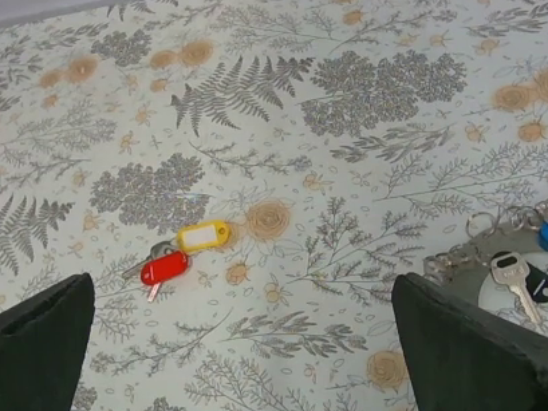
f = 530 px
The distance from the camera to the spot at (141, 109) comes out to 56.6 cm.
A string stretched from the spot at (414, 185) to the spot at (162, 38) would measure 35.0 cm.
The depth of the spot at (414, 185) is 45.1 cm.
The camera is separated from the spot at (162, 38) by 61.6 cm.
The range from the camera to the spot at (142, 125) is 55.3 cm.
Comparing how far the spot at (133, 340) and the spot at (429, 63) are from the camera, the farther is the spot at (429, 63).
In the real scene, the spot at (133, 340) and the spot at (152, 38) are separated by 36.5 cm, point to point.
